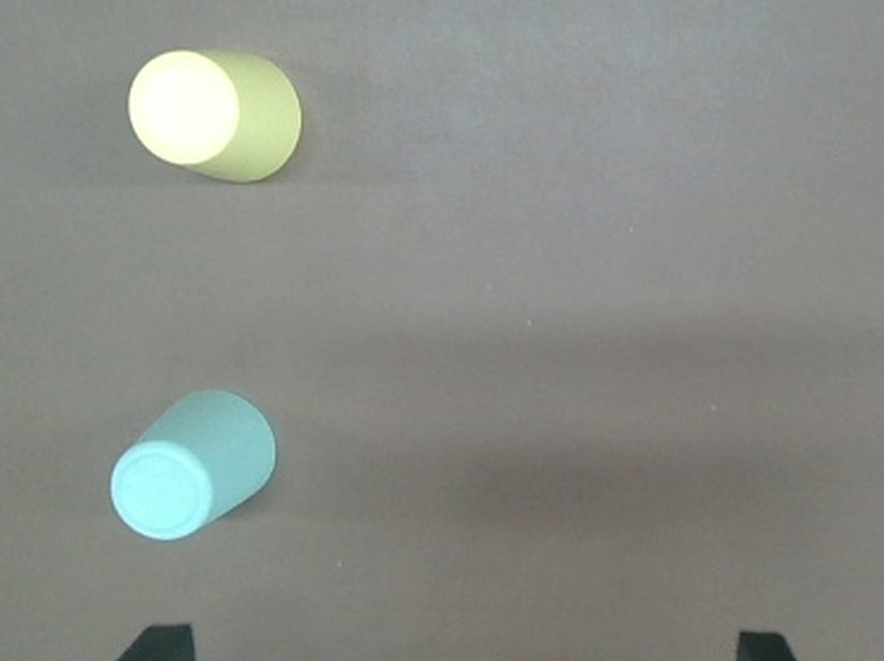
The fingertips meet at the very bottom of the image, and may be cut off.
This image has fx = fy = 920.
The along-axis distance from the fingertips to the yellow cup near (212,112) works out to 31.1cm.
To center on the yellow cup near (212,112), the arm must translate left.
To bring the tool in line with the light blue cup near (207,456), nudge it left.
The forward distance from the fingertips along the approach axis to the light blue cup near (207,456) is 33.3cm.
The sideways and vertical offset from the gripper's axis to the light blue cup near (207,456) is 16.6cm left and 5.4cm down.
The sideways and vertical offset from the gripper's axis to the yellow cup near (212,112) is 14.8cm left and 12.8cm up.
